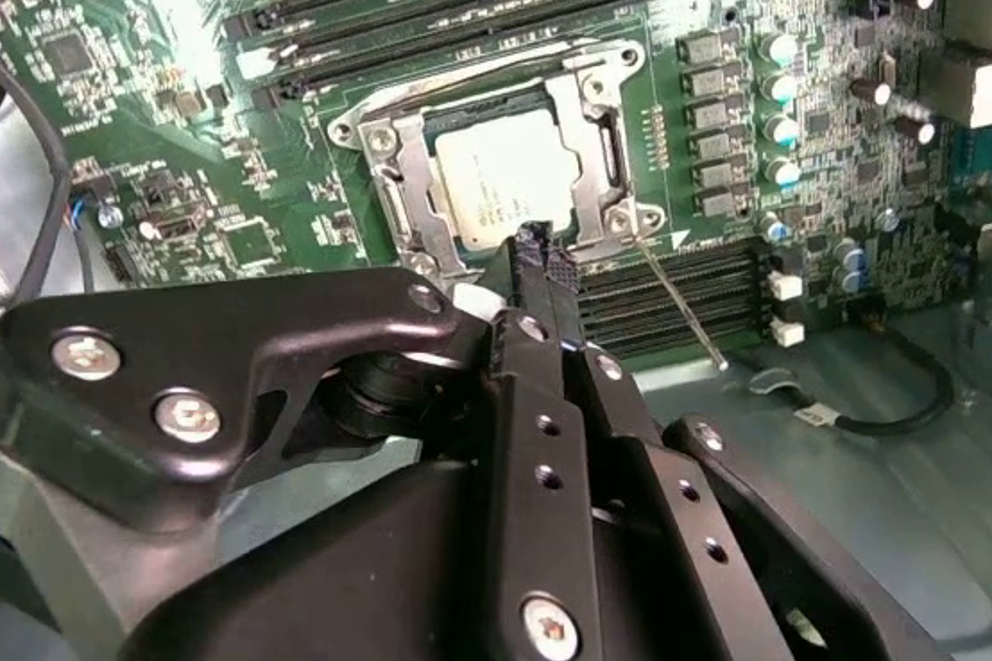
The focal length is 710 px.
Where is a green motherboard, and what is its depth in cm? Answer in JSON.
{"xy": [289, 83], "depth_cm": 21.1}
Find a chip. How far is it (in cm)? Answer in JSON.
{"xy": [67, 54], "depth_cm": 21.7}
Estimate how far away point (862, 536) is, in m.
0.199
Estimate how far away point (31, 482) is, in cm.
6.8
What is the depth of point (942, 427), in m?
0.221
